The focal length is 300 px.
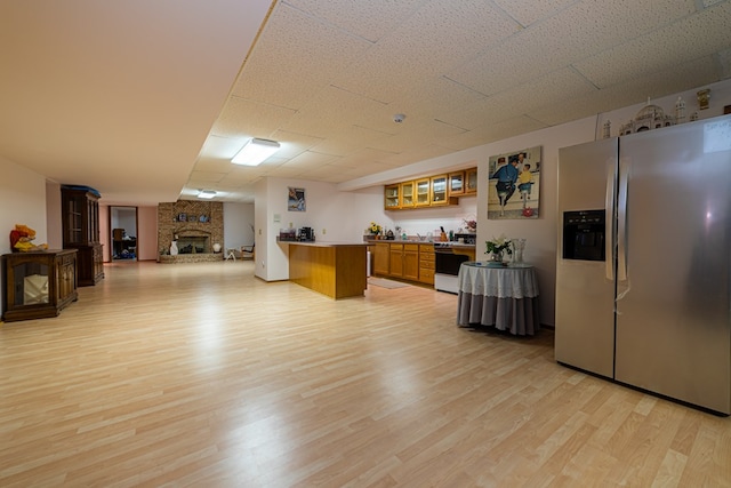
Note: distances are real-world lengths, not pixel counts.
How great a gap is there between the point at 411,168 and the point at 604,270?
3810 millimetres

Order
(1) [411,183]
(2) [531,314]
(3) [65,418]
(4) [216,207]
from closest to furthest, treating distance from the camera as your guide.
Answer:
(3) [65,418] < (2) [531,314] < (1) [411,183] < (4) [216,207]

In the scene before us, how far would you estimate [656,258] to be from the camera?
6.97 ft

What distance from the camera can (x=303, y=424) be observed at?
1.81m

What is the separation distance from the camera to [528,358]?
2.79 meters

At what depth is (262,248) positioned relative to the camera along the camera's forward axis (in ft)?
23.4

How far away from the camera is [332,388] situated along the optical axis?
2.23 meters

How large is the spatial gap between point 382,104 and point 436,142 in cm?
152

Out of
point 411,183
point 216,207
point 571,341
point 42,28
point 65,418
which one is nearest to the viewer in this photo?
point 42,28

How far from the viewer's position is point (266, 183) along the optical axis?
21.7 feet

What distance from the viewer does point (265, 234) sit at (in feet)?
22.1

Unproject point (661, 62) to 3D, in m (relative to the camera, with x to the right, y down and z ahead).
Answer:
(2.21, -1.36, 2.26)

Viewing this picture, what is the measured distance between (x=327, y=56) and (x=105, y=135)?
2717 millimetres

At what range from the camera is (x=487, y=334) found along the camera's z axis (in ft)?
11.2

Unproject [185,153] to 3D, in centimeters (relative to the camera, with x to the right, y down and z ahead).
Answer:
(-237, -119, 399)

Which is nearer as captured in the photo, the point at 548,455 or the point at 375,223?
the point at 548,455

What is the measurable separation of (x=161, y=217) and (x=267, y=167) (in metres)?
8.16

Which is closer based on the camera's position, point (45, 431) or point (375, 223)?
point (45, 431)

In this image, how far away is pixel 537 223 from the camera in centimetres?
377

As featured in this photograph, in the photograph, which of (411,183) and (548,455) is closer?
(548,455)

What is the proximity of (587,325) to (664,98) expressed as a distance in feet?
7.47

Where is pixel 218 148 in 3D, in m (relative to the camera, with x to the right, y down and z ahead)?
(-2.15, -1.41, 4.43)

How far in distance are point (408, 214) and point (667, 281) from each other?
18.4 feet
